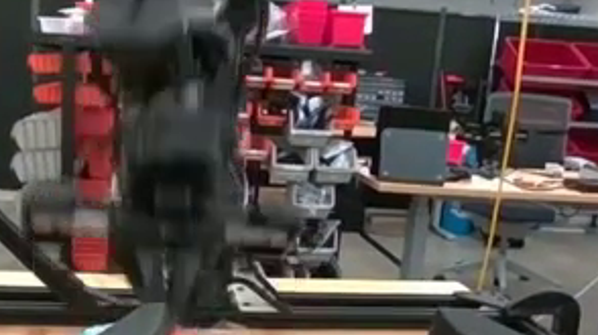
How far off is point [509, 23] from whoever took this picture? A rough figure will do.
around 17 ft
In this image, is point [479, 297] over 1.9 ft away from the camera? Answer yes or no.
yes
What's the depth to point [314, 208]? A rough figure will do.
around 8 ft
